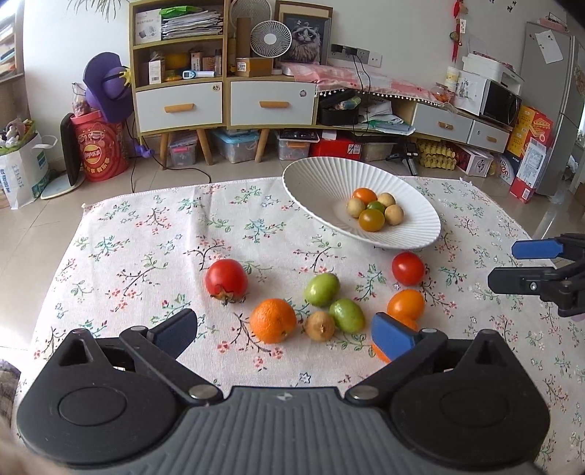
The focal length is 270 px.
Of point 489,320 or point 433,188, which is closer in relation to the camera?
point 489,320

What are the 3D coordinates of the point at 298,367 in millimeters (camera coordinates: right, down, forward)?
(11, 92, 201)

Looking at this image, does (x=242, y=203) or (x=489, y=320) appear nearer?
(x=489, y=320)

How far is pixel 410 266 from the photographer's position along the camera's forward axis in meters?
0.255

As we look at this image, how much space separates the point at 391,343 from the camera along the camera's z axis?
11.1cm

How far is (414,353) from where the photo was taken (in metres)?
0.076

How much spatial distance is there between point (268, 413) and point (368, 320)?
8.07 inches

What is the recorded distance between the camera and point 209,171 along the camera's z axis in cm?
111.9

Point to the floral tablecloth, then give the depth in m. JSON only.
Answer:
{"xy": [146, 234], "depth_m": 0.307}

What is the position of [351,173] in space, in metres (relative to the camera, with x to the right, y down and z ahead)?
(0.102, -0.116, 0.391)

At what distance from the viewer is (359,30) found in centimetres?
102.7

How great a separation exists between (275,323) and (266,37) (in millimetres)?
1189

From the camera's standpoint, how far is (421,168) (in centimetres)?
134.0

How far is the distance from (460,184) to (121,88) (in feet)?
4.044

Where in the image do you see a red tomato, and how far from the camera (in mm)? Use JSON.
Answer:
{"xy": [225, 280], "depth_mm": 228}

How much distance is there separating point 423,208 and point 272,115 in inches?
35.53

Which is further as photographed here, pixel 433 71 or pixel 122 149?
pixel 433 71

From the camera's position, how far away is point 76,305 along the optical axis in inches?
8.61

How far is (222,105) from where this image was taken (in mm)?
964
